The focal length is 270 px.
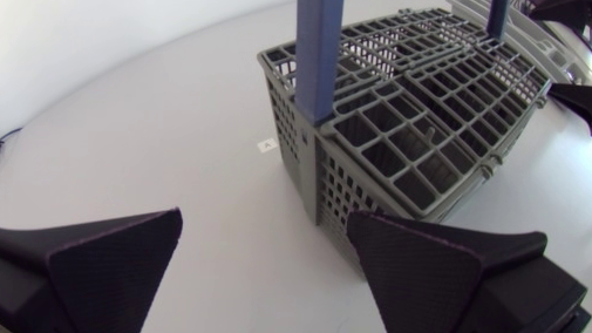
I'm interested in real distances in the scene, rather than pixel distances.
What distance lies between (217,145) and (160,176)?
0.072 m

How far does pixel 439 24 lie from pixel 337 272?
0.724ft

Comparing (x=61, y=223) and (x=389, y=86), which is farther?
(x=61, y=223)

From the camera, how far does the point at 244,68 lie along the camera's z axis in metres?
0.369

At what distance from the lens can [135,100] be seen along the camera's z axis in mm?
350

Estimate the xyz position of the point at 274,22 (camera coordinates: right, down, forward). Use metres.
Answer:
(-0.036, -0.281, 0.467)

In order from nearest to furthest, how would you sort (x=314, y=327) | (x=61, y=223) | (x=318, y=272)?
(x=314, y=327)
(x=318, y=272)
(x=61, y=223)

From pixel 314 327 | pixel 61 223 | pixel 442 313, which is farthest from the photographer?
pixel 61 223

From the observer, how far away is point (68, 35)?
1.097 ft

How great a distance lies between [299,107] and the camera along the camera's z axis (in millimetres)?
126

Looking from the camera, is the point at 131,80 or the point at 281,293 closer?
the point at 281,293

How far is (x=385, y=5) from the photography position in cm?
51.0

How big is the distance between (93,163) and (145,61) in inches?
10.14

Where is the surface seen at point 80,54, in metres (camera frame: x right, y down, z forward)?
(-0.439, -0.229, 0.377)

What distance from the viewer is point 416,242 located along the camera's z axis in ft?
0.216

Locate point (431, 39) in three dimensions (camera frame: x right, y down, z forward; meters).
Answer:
(0.108, -0.095, 0.169)

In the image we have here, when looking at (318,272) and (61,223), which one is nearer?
(318,272)

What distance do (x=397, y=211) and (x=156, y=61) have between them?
19.33 inches

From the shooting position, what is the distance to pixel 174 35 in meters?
0.474

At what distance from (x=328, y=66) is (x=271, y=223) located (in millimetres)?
156

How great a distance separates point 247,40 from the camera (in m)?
0.428

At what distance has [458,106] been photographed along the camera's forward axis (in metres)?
0.128

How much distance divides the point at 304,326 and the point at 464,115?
173 mm
